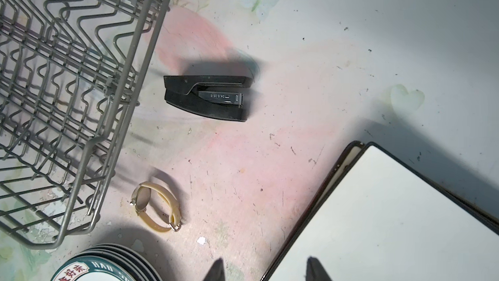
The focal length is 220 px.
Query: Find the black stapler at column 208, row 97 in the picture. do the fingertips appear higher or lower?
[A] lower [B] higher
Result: A
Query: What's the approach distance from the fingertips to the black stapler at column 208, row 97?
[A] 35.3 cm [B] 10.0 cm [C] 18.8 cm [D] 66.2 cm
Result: C
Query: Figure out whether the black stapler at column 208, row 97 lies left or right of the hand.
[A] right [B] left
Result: B
